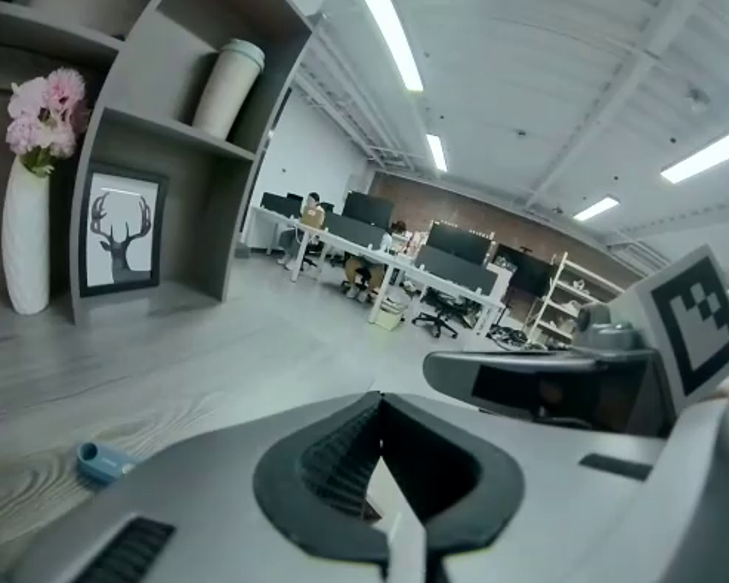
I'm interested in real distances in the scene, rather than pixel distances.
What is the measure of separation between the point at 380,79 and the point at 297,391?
11.182ft

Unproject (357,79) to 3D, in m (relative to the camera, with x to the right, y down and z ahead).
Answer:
(-0.128, -2.719, 2.207)

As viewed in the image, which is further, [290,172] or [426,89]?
[290,172]

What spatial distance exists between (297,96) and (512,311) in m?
5.683

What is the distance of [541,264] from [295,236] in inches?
179.10

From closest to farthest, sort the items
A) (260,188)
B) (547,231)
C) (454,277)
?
(454,277), (260,188), (547,231)

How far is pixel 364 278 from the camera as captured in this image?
3.083 meters

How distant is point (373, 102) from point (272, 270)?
2.849 m

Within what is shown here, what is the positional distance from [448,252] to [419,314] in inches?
53.51

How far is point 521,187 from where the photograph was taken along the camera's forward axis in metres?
3.434

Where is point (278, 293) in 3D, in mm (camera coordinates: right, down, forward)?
(-948, 27, 2399)

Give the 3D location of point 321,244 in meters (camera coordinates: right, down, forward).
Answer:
(-0.700, -0.755, 3.558)

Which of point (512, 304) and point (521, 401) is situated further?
point (512, 304)

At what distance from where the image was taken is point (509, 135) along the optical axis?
2.289 m

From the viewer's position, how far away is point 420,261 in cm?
220.7

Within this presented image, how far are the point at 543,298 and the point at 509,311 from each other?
76.0 centimetres

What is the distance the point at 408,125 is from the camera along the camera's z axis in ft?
10.083

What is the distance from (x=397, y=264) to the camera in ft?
7.388

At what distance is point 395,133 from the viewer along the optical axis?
348.3 cm

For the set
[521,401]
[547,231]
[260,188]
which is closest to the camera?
[521,401]

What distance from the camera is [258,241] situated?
346.7 cm

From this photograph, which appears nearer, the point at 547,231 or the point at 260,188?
the point at 260,188

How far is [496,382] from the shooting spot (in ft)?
0.332
